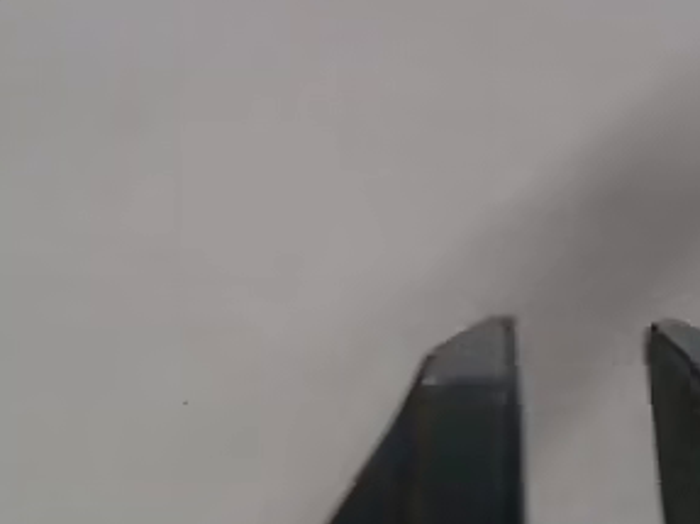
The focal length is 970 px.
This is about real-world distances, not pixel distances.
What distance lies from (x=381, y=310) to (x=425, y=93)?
13.9cm

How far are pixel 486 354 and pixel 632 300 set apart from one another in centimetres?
23.2

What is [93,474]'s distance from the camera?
22.7 centimetres

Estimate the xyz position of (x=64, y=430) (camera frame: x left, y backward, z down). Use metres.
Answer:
(0.067, -0.237, 0.040)

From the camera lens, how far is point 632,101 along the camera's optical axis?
413 millimetres

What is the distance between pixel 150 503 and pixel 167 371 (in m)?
0.043

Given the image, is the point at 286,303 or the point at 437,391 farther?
the point at 286,303

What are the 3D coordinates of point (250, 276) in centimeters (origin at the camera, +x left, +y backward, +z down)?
(2.9, -29.0, 0.5)

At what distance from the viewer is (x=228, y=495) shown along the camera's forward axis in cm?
22.5

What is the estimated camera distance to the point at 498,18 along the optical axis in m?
0.464

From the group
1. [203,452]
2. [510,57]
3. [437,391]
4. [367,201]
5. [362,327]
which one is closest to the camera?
[437,391]

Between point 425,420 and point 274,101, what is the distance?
31.1cm

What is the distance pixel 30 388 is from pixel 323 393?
7.1cm

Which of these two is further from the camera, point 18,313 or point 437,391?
point 18,313

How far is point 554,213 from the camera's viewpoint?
0.335 m

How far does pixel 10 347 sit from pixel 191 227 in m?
0.070

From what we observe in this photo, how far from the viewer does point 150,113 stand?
0.358m

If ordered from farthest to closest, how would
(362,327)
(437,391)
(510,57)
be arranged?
(510,57) → (362,327) → (437,391)

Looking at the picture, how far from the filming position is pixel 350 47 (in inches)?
16.48

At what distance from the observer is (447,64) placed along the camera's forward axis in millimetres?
418

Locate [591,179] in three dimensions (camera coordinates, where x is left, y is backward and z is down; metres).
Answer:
(-0.092, -0.356, -0.031)

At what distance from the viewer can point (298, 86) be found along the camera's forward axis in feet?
1.266

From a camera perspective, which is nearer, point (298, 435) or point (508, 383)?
point (508, 383)
